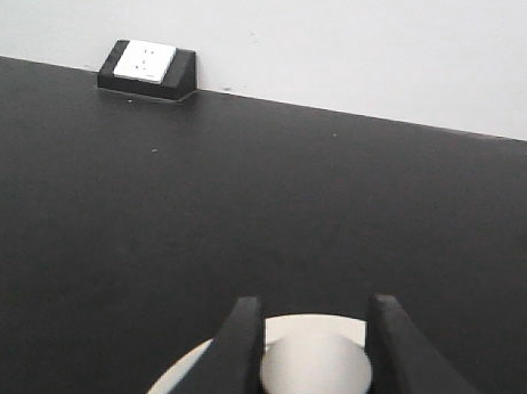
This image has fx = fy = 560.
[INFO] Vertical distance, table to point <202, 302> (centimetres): 0.0
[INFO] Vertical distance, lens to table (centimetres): 30.2
